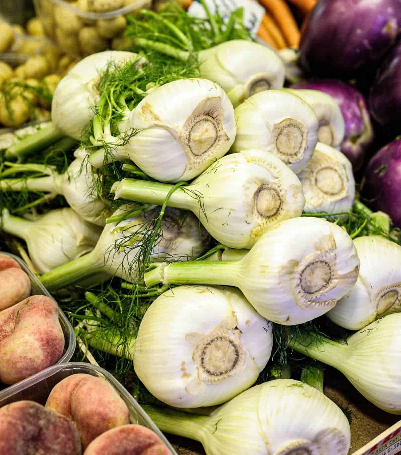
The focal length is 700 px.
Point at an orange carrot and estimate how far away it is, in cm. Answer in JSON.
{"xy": [273, 31], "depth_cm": 104.3}
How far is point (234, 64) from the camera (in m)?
0.675
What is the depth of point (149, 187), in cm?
57.0
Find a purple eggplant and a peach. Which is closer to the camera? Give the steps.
Purple eggplant: at (350, 116), depth ~ 78.5 cm
Peach: at (88, 405), depth ~ 50.3 cm
Comparison: 50.3 < 78.5
Answer: peach
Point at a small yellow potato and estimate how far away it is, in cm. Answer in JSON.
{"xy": [111, 26], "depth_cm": 84.3}
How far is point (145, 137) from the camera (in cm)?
55.5
